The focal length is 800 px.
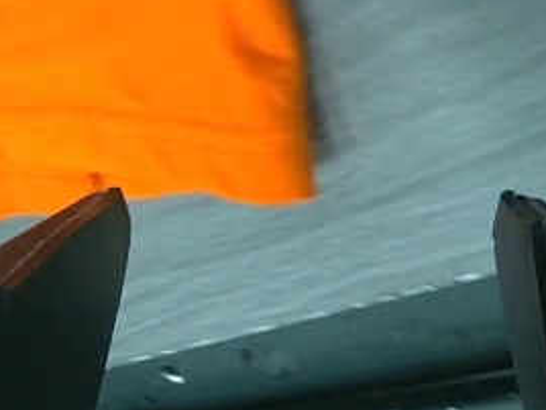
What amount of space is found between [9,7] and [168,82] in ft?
0.18

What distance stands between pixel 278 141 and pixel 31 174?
4.21 inches

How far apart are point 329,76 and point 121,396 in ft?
0.72

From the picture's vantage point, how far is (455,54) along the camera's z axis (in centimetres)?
18.9

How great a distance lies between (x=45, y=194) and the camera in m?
0.28

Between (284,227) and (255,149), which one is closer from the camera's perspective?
(255,149)

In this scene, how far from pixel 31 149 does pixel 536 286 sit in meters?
0.18

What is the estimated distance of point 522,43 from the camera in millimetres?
179

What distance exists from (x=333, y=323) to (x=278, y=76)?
0.357 ft

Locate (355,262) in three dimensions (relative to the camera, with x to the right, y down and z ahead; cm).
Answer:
(2.5, 1.7, 24.1)

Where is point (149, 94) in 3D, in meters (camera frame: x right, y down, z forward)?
(-0.035, -0.032, 0.231)

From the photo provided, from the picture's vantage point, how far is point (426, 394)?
263mm

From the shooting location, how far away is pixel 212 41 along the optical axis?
0.20 meters

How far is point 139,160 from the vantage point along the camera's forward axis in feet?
0.80

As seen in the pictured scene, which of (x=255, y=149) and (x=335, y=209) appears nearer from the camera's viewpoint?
(x=255, y=149)

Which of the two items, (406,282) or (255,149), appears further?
(406,282)

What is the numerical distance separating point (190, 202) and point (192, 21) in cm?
7.3

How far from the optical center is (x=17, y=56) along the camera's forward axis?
242mm

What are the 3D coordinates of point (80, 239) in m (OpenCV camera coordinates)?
(-0.030, 0.005, 0.127)

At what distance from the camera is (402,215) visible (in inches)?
8.78

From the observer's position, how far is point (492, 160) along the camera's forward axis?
0.20m
